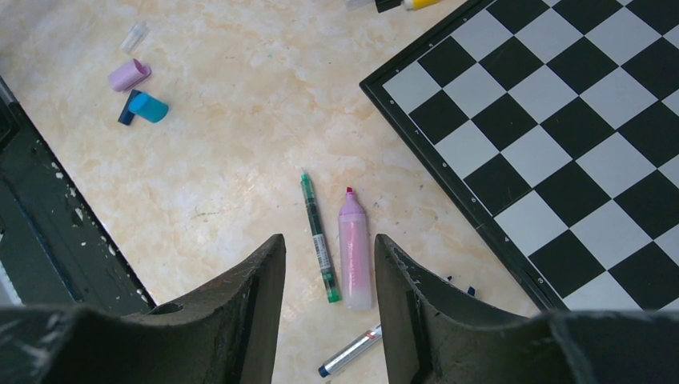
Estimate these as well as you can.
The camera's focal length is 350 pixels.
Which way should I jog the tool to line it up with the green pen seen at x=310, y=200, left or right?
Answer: left
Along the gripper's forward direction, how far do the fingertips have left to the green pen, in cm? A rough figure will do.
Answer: 12
